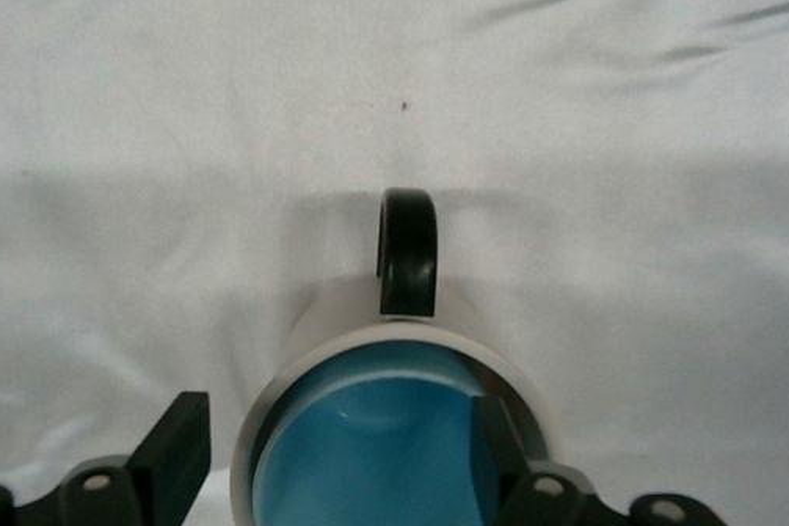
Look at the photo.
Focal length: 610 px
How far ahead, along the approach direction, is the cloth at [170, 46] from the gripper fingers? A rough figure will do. 3 inches
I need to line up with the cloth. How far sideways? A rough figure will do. 3 inches to the left
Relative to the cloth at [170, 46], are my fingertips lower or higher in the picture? lower
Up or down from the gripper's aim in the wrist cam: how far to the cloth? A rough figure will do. 5 inches up
